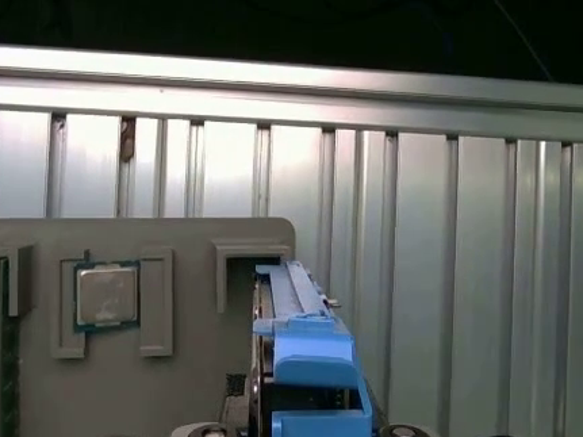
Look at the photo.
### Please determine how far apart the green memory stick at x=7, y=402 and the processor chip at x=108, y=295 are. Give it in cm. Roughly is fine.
8 cm

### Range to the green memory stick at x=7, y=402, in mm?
285 mm

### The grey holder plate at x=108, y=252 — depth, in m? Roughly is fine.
0.30 m

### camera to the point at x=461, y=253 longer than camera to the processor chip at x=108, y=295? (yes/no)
Yes

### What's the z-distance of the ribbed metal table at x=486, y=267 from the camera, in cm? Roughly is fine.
35 cm

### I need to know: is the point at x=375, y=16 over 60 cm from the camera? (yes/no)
Yes

